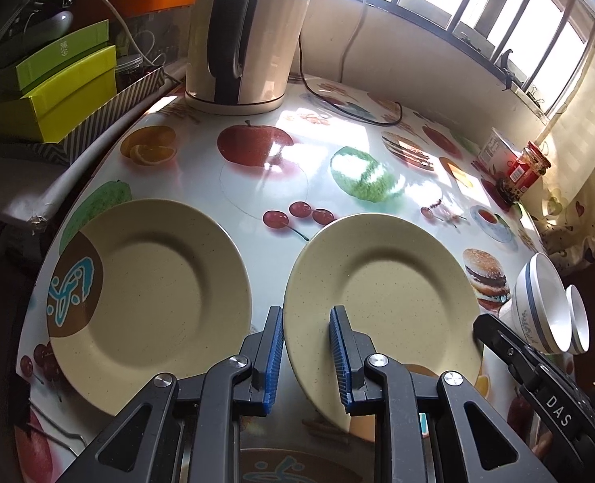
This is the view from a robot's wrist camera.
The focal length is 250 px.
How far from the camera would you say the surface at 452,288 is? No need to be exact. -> 15 cm
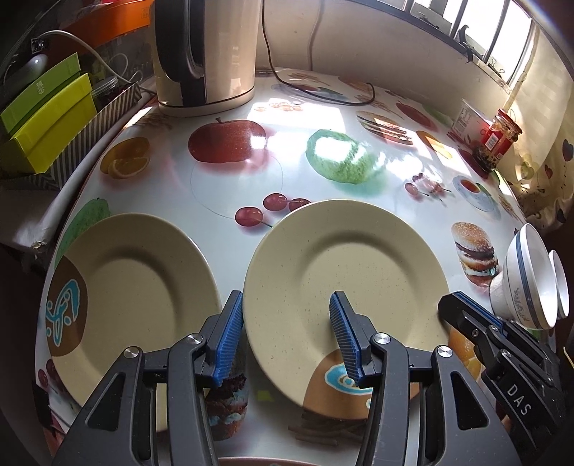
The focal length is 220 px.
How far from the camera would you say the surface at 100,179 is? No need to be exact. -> 17 cm
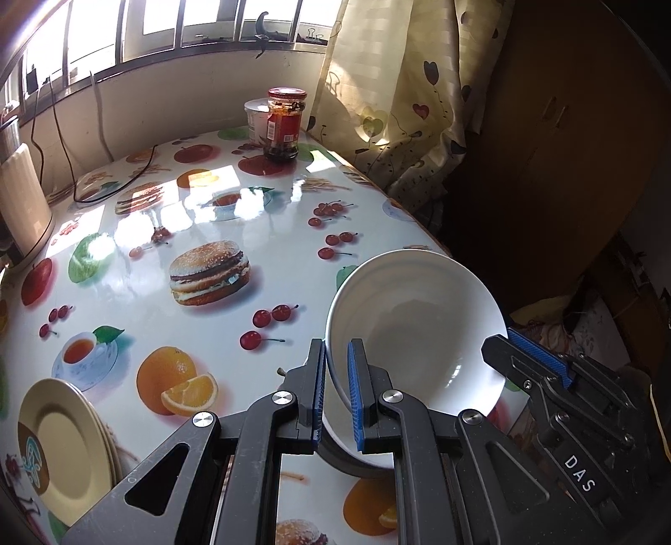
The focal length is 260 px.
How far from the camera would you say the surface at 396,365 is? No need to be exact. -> 16 cm
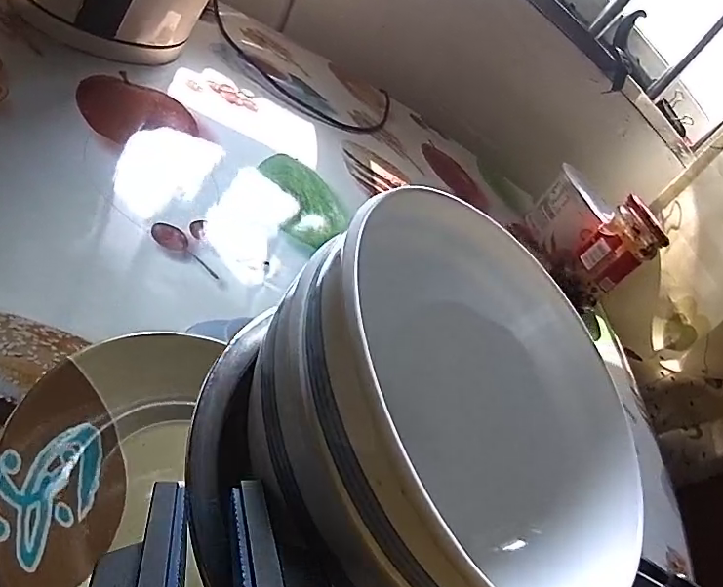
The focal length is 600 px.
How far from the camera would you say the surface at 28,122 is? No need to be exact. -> 28 cm
